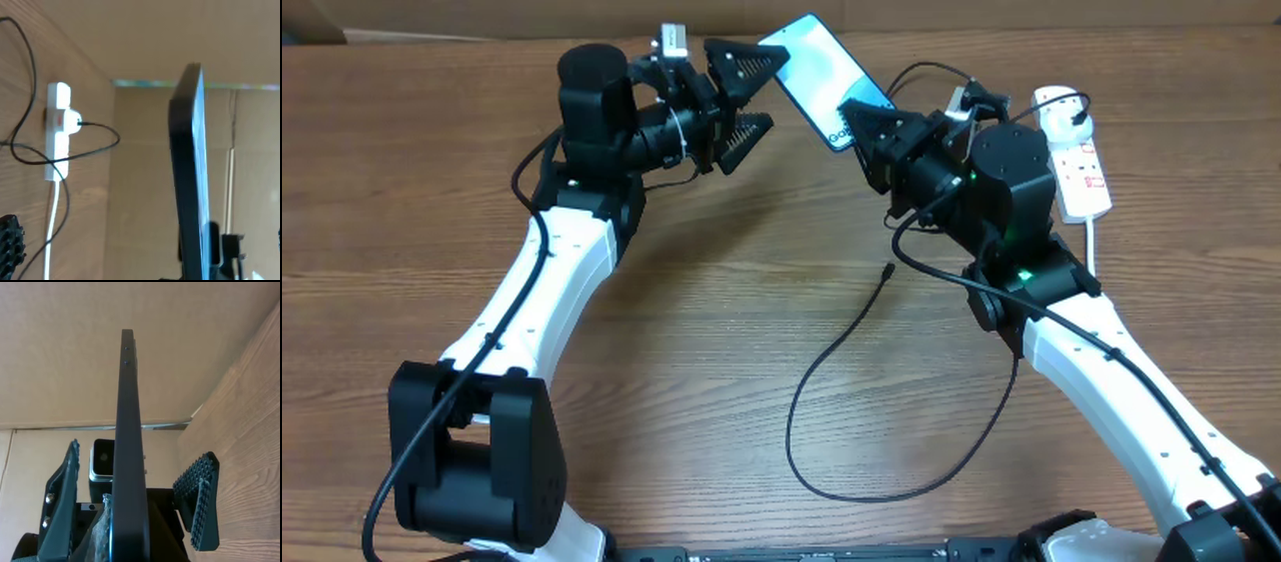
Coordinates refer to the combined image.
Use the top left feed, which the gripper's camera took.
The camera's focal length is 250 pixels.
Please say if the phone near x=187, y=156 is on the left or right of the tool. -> right
